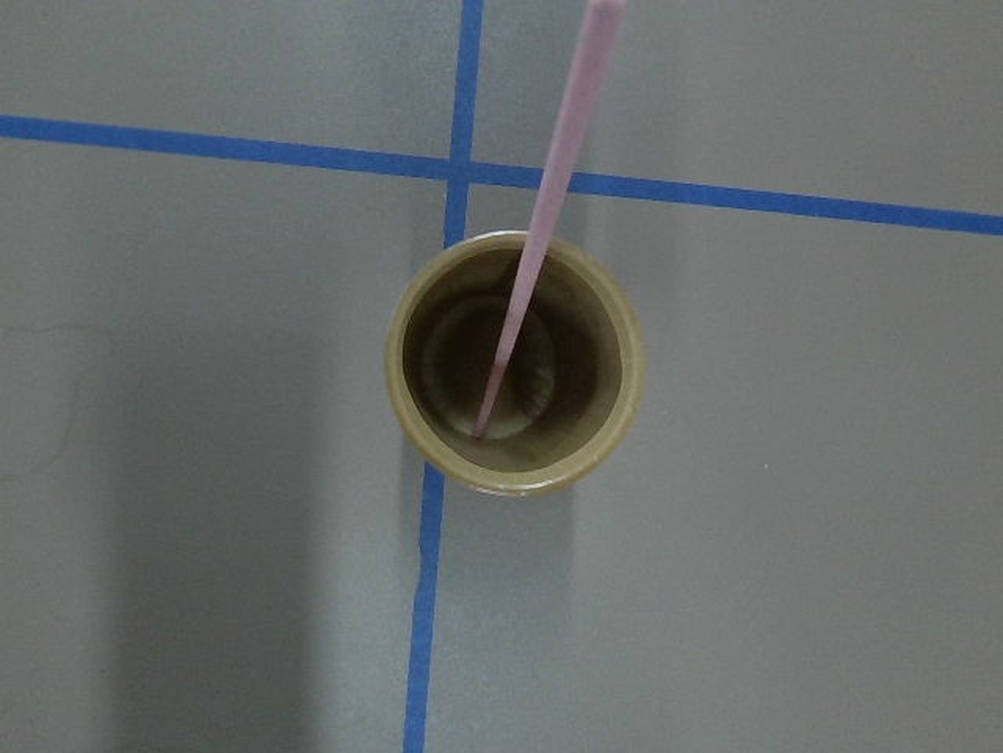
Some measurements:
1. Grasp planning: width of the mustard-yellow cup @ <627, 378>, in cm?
A grasp on the mustard-yellow cup @ <627, 378> requires a jaw opening of about 8 centimetres.
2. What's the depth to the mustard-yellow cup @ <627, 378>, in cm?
The mustard-yellow cup @ <627, 378> has a depth from the camera of 23 centimetres.
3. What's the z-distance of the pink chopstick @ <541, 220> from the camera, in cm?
Looking through the camera, the pink chopstick @ <541, 220> is about 21 centimetres away.
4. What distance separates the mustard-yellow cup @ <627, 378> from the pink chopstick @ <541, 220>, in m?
In the real scene, the mustard-yellow cup @ <627, 378> and the pink chopstick @ <541, 220> are separated by 0.06 metres, point to point.
